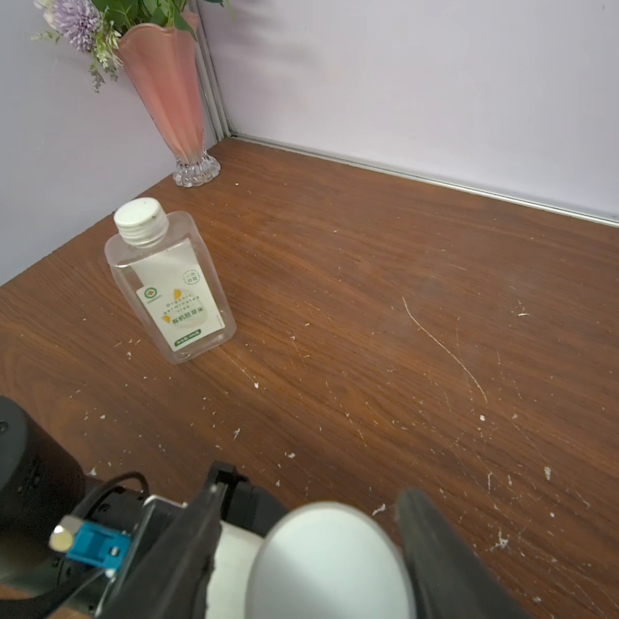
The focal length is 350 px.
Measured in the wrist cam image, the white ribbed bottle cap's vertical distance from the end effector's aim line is 23 mm up.
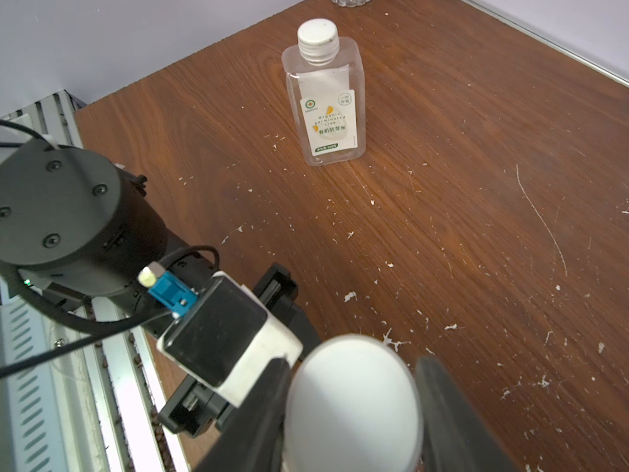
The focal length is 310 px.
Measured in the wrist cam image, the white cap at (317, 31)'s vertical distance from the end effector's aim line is 91 mm up.
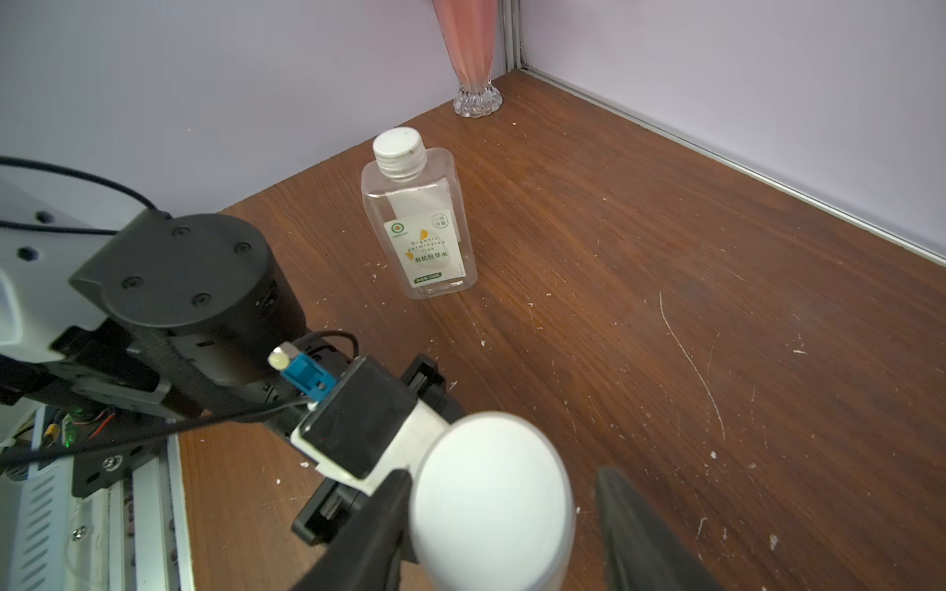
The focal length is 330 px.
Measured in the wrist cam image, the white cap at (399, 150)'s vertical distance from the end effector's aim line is 69 mm up.
